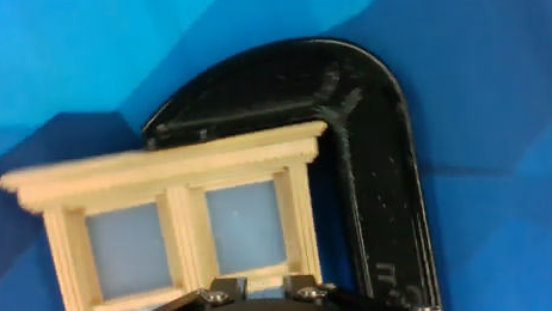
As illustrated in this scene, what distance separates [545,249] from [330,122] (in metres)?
0.15

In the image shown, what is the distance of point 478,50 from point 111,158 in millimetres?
200

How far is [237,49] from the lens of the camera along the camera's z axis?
11.06 inches

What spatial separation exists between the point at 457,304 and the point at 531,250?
0.169ft

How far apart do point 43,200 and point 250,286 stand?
116 mm

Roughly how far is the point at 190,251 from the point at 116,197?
4.8 cm

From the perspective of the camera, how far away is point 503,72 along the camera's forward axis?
0.29 m

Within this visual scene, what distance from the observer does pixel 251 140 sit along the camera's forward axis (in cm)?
26.9

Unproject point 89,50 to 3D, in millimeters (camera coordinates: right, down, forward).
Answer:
(-96, -54, 276)

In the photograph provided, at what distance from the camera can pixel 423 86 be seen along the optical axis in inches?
11.45

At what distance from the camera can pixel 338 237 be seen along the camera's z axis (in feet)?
0.98

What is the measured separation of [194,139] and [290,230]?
0.237 ft

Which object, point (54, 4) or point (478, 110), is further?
point (478, 110)

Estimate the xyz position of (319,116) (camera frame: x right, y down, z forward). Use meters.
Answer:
(0.022, -0.020, 0.274)

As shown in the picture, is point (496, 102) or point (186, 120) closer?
point (186, 120)

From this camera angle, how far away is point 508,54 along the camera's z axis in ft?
0.96

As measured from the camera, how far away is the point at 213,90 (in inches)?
10.52

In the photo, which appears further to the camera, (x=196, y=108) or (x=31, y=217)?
(x=31, y=217)

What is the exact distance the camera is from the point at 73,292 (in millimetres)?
282

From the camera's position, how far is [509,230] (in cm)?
30.6

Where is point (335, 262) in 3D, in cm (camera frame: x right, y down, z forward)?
(3.3, 5.9, 30.2)
